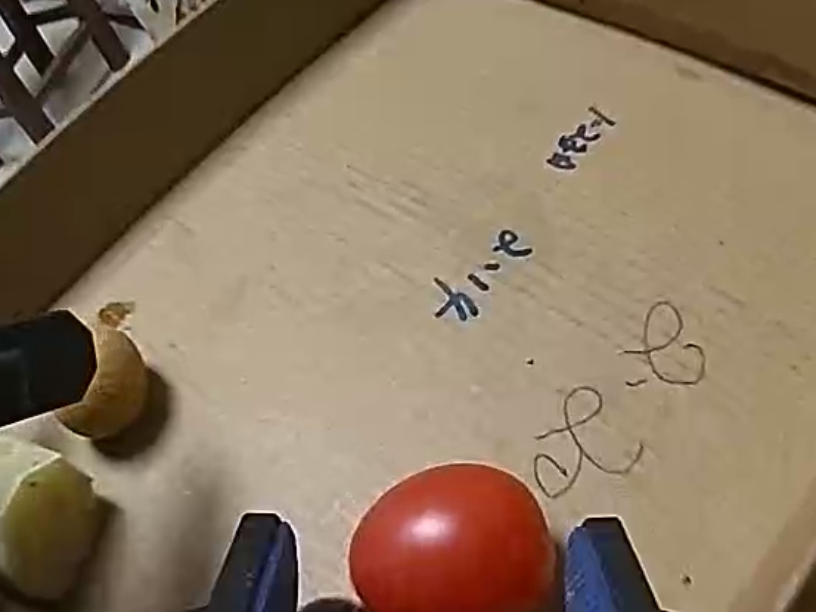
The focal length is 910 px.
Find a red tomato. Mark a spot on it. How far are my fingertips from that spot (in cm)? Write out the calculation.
Where the fingertips would meet: pixel (428, 558), depth ≈ 12.9 cm
Red tomato: pixel (450, 559), depth ≈ 14.5 cm
Ahead = object depth - fingertip depth = 14.5 - 12.9 = 1.6 cm
Right of the fingertips ≈ 0.4 cm
Down from the fingertips ≈ 0.5 cm
Total distance = √(ahead² + right² + down²) = √(1.6² + 0.4² + 0.5²) = 1.7 cm
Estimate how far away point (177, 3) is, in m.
1.707
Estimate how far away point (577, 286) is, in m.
0.204
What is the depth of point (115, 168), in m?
0.252
